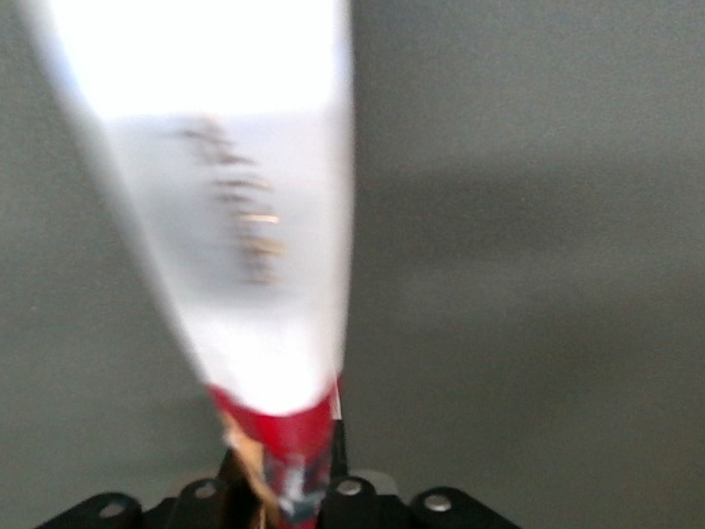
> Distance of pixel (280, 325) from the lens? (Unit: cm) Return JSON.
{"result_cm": 15.0}
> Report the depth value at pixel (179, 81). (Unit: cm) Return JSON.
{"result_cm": 12.5}
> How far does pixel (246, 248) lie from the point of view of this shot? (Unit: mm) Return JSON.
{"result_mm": 142}
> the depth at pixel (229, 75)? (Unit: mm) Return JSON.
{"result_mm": 128}
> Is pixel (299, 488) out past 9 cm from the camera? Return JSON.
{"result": true}
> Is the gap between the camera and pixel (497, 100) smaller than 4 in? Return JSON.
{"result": false}
